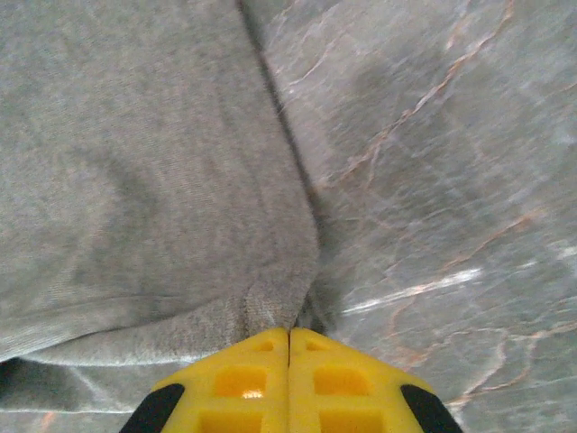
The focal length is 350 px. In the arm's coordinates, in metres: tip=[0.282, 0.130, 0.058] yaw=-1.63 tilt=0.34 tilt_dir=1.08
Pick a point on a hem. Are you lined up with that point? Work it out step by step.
Hem: at (270, 307)
Where the gripper would land: (328, 274)
Gap right in the image ≈ -0.017 m
Gap up in the image ≈ -0.008 m
Image right, in the arm's axes = (cos(yaw), sin(yaw)) = (cos(-1.63), sin(-1.63)) = (-0.059, -0.998)
Image up, in the arm's axes = (-sin(yaw), cos(yaw)) = (0.998, -0.059)
Move = gap right × image right + gap up × image up = -0.017 × (-0.059, -0.998) + (-0.008) × (0.998, -0.059) = (-0.007, 0.017) m
Goal = tip + move = (0.282, 0.130) + (-0.007, 0.017) = (0.275, 0.147) m
Length of the move = √((-0.007)² + 0.017²) = 0.018 m
Lined up (within 0.02 m)? 0.018 < 0.02, so yes
